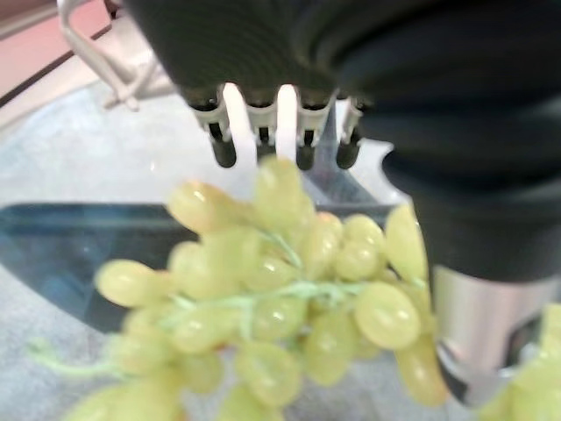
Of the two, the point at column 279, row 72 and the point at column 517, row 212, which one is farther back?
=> The point at column 279, row 72.
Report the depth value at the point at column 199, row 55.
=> 2.7 inches.
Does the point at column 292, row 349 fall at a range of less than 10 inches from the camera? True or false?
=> True.
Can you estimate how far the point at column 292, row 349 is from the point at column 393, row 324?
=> 1.7 inches.
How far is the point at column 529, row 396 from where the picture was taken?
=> 3.3 inches.
